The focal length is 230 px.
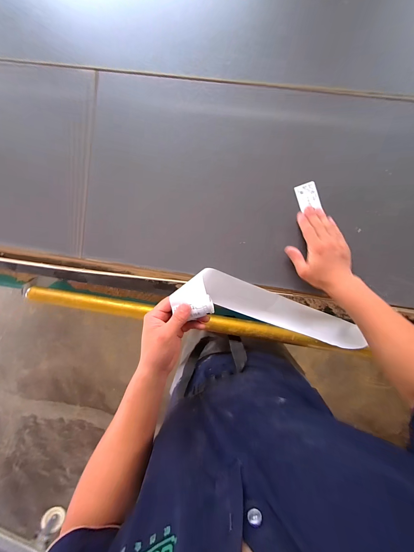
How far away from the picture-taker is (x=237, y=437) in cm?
27.7

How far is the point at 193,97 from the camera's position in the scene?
47.6 cm

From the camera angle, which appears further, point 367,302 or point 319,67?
point 319,67

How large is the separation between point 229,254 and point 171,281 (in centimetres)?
15.3

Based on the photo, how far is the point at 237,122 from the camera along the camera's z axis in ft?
1.63

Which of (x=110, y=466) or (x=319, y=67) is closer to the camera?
(x=110, y=466)

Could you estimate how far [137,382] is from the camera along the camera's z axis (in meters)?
0.34

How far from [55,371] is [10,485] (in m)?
0.86

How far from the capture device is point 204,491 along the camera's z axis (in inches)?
8.61

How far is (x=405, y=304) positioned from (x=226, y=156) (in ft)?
1.66

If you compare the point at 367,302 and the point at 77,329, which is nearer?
the point at 367,302

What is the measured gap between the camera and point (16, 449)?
1.56 metres

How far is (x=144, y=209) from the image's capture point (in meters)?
0.56

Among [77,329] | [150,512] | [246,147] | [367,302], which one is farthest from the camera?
[77,329]

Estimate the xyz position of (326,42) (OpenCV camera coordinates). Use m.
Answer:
(0.429, -0.839, 0.833)

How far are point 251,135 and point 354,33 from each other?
0.67 m

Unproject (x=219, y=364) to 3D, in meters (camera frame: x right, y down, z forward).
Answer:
(0.027, 0.196, 0.514)

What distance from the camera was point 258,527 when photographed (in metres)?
0.18

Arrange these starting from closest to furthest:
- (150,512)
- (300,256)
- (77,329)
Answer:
(150,512), (300,256), (77,329)

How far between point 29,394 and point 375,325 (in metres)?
1.90

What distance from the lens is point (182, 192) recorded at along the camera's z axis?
0.56 meters

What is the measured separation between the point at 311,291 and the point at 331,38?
0.95 m

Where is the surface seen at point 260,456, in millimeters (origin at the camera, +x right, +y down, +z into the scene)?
(55, 184, 236)
